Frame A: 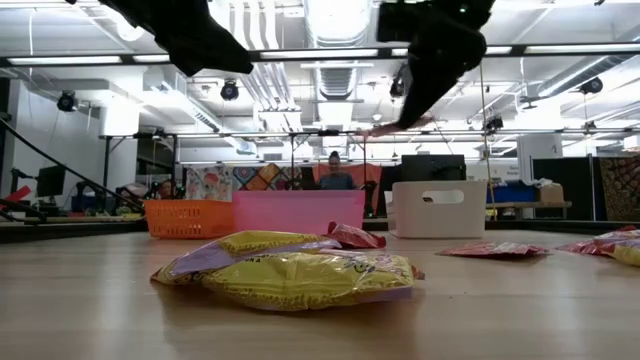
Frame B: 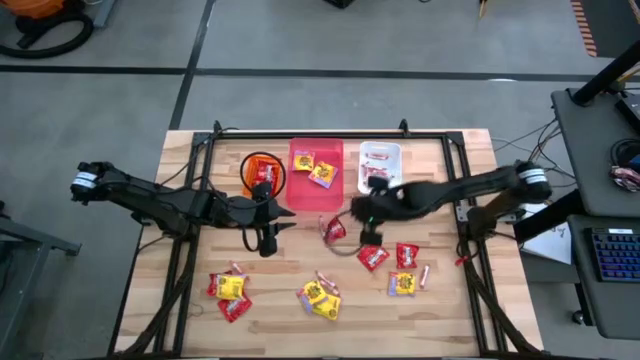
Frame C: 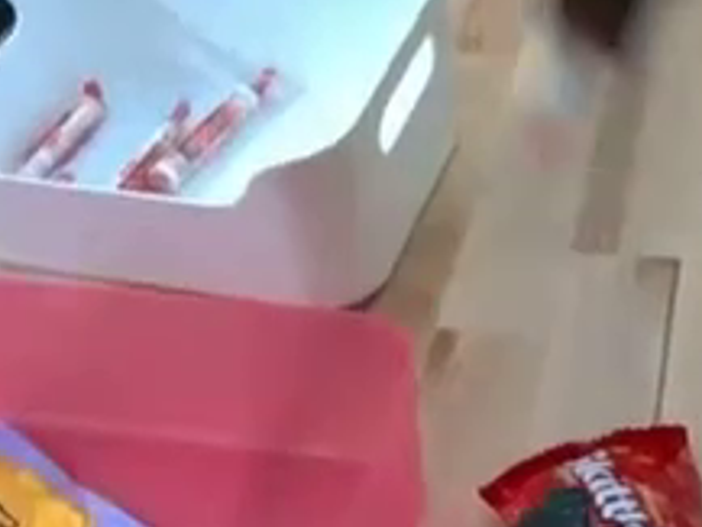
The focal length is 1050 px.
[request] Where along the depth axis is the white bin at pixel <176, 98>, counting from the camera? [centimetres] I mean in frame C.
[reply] 51.8cm.
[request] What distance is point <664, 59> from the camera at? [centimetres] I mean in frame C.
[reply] 48.2cm.
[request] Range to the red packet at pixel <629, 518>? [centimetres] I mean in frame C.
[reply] 29.5cm.
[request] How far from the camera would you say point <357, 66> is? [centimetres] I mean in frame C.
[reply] 48.4cm.
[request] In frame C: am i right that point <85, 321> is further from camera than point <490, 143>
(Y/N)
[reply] N.
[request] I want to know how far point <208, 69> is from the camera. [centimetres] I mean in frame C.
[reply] 51.9cm.
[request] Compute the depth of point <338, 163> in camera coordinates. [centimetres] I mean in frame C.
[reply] 36.0cm.
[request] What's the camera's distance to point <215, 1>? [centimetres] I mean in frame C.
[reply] 49.8cm.
